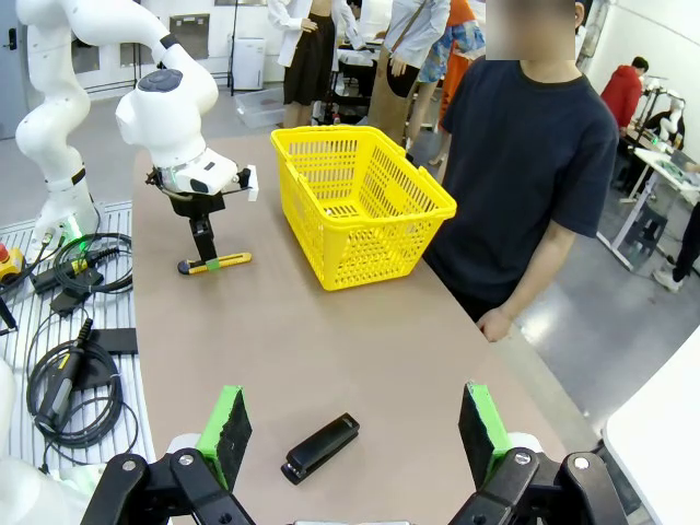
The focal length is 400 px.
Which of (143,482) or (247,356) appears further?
(247,356)

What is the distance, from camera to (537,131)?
0.686 meters

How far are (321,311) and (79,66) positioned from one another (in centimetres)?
401.7

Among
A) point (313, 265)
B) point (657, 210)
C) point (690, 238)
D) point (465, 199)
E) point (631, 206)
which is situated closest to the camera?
point (313, 265)

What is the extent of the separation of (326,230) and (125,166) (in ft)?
8.378

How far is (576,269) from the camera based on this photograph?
258.8cm

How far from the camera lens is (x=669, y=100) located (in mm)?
3345

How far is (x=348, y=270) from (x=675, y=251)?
13.665ft

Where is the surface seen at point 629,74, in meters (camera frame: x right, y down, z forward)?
(2.636, -1.863, 2.752)

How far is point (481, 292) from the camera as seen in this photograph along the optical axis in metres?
0.948

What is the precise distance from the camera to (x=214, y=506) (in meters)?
0.079

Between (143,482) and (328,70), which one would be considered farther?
(328,70)

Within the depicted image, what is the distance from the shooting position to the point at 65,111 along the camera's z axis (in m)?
0.685

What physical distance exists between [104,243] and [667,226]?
16.521ft

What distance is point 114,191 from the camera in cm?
225.7

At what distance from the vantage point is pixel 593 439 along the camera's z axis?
1.583 m

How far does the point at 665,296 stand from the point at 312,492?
134.46 inches

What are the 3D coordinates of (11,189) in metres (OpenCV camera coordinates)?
(-2.556, -0.625, 2.173)

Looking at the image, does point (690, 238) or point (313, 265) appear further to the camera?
point (690, 238)

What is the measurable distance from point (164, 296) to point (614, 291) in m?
2.919

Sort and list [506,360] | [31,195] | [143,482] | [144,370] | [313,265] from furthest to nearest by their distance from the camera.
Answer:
1. [31,195]
2. [506,360]
3. [313,265]
4. [144,370]
5. [143,482]

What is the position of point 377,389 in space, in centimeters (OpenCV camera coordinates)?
(4.4, 18.3, 60.3)

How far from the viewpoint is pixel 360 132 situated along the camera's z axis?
866mm
